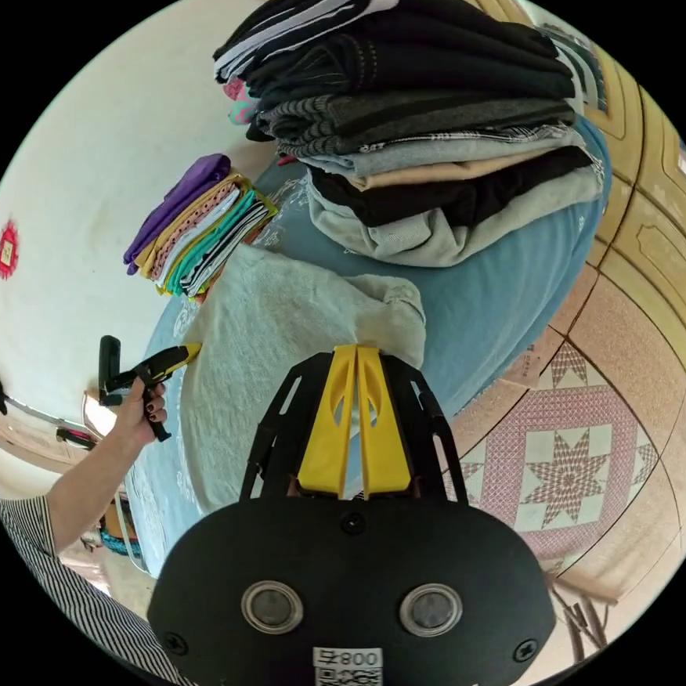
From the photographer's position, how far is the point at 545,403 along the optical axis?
52.4 cm

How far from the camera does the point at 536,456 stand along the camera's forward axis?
486 millimetres

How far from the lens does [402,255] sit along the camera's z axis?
8.57 inches

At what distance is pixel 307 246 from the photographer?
376 mm

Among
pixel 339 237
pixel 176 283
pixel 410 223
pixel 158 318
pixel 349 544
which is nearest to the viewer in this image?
pixel 349 544

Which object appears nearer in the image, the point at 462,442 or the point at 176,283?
the point at 176,283

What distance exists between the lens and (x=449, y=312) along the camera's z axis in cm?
19.9

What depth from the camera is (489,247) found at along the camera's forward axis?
196mm

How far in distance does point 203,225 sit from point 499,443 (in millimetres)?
1060

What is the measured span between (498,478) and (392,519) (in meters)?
0.802

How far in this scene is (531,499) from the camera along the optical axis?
440 millimetres

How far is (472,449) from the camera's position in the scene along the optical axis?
605 millimetres

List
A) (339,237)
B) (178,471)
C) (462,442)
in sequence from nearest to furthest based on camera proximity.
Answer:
(339,237) < (178,471) < (462,442)

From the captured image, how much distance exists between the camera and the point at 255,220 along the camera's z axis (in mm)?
494

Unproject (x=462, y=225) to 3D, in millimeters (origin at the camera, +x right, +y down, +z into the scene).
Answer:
(124, -126, 195)

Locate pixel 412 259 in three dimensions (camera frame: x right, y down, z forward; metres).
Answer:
(0.071, -0.087, 0.214)

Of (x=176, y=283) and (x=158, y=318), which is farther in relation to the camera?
(x=158, y=318)

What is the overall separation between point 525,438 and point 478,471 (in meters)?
0.197

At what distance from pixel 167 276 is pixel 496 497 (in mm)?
1184

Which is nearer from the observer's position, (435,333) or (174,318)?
(435,333)

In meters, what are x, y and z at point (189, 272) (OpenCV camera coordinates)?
(-0.406, -0.191, 0.493)

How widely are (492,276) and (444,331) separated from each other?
8.1 centimetres

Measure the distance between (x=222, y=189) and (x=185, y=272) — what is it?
0.740ft
